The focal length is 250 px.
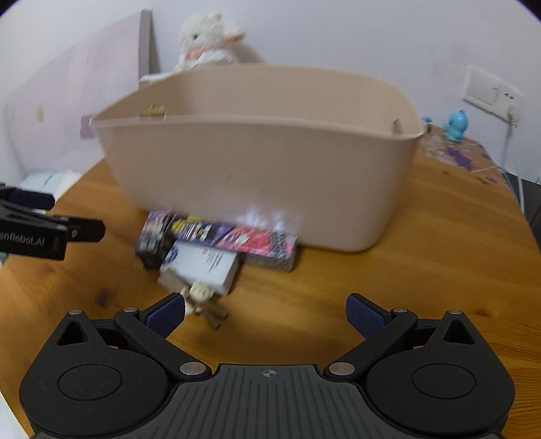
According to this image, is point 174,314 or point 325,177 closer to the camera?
point 174,314

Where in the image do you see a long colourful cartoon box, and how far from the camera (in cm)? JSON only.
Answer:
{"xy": [236, 238], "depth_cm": 20.6}

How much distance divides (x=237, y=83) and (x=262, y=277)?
0.27 m

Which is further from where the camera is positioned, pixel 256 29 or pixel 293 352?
pixel 256 29

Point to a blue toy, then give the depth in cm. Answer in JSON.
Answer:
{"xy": [456, 126], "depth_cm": 38.2}

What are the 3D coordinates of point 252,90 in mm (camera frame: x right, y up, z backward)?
(-25, 201, -304)

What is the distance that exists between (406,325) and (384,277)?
13.5cm

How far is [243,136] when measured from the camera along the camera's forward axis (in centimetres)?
14.1

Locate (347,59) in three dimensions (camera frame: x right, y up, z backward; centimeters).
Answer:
(16.7, 39.0, -43.5)

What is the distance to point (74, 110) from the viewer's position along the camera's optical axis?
0.63 metres

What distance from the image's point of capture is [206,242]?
20.5 centimetres

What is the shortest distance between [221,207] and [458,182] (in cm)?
35.0

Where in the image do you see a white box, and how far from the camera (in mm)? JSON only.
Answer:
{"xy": [203, 267], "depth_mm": 198}

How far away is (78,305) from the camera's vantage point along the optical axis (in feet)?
0.61

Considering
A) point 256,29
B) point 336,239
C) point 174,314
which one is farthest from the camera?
point 256,29

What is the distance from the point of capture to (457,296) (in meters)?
0.18

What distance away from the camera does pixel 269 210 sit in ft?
0.62

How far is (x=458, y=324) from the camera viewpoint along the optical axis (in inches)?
2.84

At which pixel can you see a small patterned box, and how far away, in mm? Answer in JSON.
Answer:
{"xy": [152, 236], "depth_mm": 210}

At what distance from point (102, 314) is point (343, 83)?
366mm

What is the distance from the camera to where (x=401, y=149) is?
5.01 inches

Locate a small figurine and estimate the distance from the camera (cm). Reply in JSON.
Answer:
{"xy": [201, 297], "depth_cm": 18.0}
